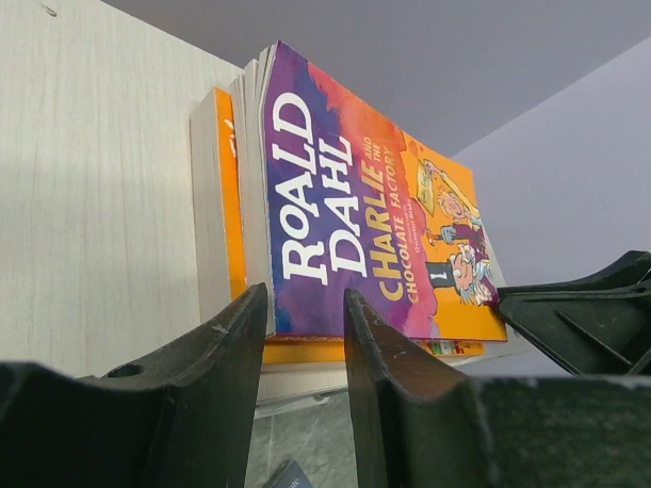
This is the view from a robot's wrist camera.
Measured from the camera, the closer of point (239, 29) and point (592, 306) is point (592, 306).
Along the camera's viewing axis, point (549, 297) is 26.0cm out.
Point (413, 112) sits 73.5cm from the camera.
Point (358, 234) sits 19.9cm from the camera.
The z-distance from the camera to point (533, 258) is 79.6cm.
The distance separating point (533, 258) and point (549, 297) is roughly 59.4cm.
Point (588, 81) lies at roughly 74.8cm from the camera.
